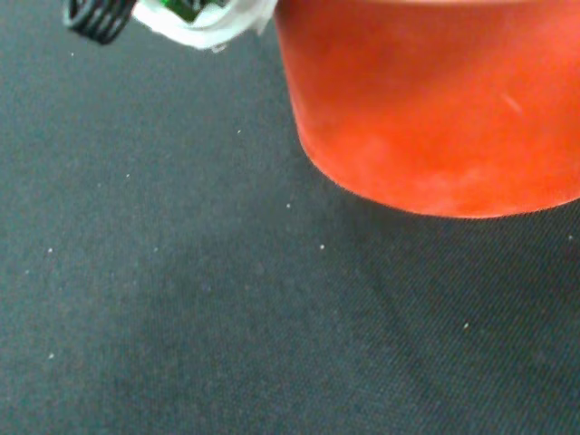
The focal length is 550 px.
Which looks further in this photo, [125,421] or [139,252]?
[139,252]

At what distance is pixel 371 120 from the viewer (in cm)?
10.3

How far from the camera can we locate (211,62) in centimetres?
18.3

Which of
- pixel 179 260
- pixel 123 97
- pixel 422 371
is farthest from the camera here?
pixel 123 97

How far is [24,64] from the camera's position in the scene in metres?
0.20

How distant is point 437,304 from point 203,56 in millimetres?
122

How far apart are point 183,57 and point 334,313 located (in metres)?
0.12

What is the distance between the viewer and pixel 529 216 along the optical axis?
116mm

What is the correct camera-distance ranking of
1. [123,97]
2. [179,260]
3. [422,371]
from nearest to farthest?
[422,371] < [179,260] < [123,97]

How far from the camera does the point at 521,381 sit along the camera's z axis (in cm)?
9.2

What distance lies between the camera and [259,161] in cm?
14.3

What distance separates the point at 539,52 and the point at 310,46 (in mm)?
38

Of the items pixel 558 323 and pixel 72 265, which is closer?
pixel 558 323

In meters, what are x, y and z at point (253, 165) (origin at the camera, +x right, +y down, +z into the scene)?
(-0.010, -0.014, 0.142)

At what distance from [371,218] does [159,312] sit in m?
0.05

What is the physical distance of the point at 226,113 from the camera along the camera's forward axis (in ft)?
0.53

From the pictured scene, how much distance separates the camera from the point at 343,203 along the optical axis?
127 mm

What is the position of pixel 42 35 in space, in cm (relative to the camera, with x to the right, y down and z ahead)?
(-9.8, -7.2, 21.9)

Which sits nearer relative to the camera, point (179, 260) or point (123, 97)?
point (179, 260)

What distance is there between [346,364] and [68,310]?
61mm

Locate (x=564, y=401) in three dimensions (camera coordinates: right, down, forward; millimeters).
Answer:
(43, 29, 88)

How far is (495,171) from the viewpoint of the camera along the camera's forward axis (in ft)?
0.34

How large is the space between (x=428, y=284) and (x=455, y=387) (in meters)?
0.02
